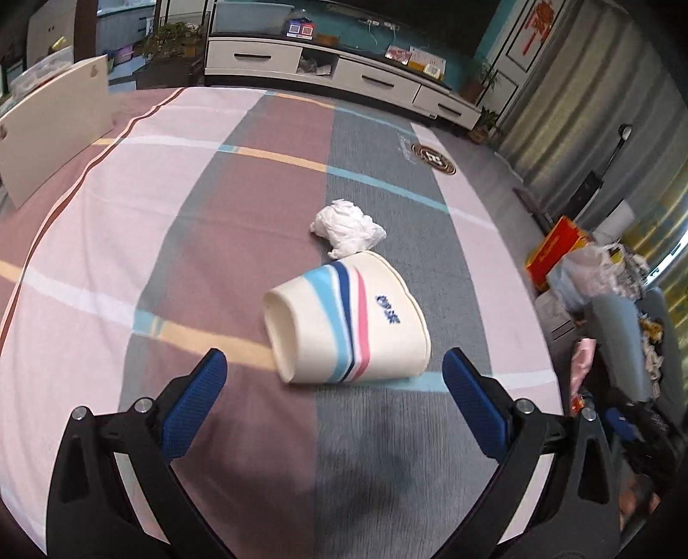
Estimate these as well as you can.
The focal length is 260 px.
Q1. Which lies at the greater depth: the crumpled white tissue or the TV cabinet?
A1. The TV cabinet

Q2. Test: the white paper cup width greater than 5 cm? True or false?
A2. True

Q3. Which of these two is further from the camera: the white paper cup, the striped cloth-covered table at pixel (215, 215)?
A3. The striped cloth-covered table

